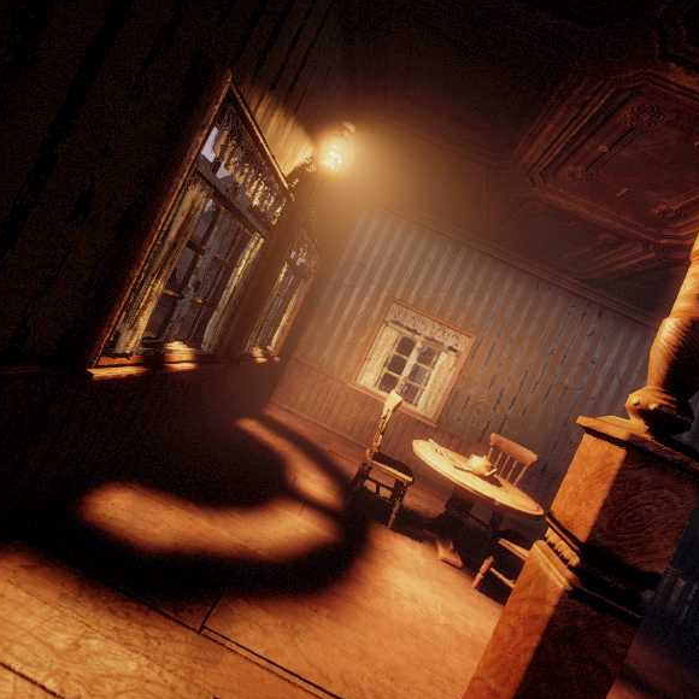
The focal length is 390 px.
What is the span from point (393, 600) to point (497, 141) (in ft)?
13.6

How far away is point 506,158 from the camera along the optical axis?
3979 millimetres

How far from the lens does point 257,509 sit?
3092 mm

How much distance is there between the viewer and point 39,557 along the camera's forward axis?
1.84m

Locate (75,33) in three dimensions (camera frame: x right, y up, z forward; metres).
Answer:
(-0.88, 1.02, 1.21)

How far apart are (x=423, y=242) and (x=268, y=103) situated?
14.3 ft

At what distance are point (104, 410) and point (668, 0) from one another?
153 inches

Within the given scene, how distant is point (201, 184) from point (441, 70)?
246 cm

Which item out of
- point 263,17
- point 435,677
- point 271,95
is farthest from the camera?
point 271,95

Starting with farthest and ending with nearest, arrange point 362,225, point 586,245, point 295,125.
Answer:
point 362,225 > point 586,245 > point 295,125

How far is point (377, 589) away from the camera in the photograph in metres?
2.79

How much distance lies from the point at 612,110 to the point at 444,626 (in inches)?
156

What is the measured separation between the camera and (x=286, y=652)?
1931 mm

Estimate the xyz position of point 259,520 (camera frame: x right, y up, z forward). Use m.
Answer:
(-0.68, -1.28, 2.96)

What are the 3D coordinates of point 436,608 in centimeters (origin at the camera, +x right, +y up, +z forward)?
(65, -190, 291)

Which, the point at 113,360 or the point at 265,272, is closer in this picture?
the point at 113,360

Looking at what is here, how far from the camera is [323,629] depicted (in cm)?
220

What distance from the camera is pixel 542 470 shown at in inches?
248

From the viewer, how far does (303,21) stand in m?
2.37

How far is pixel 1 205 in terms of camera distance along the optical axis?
4.13 feet

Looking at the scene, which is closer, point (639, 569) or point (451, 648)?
point (639, 569)

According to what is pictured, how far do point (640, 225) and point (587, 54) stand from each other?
2254 mm

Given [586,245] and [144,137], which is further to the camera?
[586,245]
